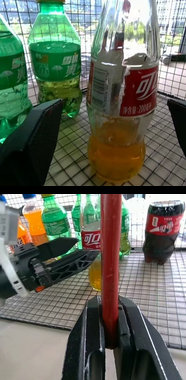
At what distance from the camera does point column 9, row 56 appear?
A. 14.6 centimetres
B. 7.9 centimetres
A. 14.6 centimetres
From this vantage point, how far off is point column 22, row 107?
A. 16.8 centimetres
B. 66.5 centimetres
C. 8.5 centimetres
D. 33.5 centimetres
A. 16.8 centimetres
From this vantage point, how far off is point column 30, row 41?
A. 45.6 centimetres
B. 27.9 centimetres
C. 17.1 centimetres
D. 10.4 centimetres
C. 17.1 centimetres
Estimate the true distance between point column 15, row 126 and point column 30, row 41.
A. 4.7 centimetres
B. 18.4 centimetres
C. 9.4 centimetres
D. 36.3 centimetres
C. 9.4 centimetres
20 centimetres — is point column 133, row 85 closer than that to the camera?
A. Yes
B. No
A. Yes
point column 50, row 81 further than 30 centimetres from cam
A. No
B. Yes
A. No
